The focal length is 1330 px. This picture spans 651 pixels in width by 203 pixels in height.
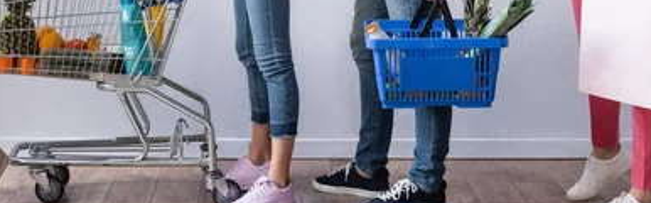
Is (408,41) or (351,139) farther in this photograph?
(351,139)

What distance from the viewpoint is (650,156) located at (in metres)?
3.63

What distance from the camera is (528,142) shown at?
15.2 ft

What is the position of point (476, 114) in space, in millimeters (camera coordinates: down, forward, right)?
(44, 4624, 523)

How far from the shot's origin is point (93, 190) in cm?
406

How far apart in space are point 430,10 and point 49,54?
1.04m

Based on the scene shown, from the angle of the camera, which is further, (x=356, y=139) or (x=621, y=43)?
(x=356, y=139)

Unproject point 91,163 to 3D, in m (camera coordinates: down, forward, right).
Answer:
(0.18, 3.78, -0.67)

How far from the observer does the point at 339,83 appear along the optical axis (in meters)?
4.57

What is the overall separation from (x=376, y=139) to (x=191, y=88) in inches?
32.4

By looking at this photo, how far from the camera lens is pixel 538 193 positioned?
4.08m

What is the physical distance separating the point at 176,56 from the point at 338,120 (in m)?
0.60

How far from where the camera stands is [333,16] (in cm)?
451

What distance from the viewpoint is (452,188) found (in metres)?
4.14

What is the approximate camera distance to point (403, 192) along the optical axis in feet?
12.3

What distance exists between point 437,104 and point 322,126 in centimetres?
121

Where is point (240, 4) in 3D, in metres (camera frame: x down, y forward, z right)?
(-0.28, 3.83, -0.25)

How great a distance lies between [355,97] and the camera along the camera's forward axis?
15.0 feet

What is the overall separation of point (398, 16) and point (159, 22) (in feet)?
2.14

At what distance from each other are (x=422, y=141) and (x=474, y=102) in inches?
11.9

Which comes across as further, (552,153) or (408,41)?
(552,153)
